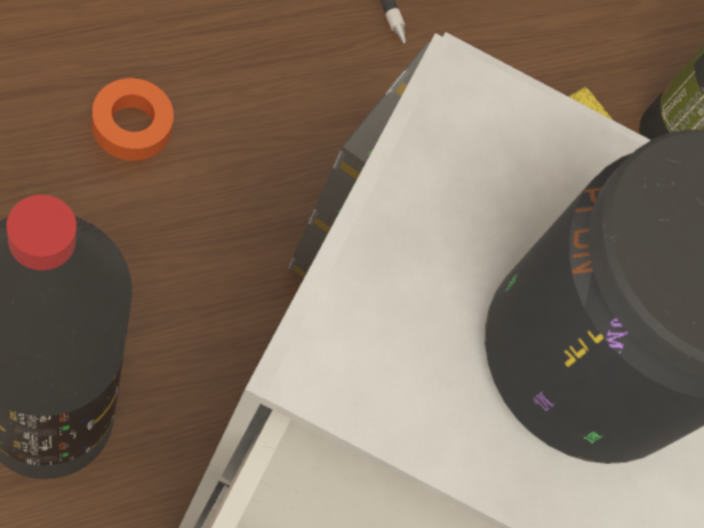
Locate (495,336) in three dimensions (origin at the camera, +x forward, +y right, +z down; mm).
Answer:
(447, 53, 27)

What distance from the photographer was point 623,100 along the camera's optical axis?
1020 mm

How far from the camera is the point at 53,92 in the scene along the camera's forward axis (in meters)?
0.905

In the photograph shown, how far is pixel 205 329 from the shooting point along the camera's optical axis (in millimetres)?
858

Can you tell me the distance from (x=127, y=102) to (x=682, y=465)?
0.570 m

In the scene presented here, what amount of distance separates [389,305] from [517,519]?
93 millimetres

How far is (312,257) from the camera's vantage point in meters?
0.854

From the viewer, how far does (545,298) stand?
402 millimetres

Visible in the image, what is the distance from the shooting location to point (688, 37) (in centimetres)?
106.3

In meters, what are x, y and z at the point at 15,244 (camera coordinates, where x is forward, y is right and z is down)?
(0.525, -0.148, -0.009)

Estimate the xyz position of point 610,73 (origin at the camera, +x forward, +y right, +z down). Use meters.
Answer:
(1.028, 0.221, -0.162)

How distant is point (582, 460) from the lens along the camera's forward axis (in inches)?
17.67

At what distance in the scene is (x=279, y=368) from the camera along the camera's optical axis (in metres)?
0.443

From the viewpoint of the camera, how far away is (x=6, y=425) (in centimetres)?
68.7

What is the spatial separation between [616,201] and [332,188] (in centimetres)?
40.5

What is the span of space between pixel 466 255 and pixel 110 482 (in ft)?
1.353

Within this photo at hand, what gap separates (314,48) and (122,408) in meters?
0.337
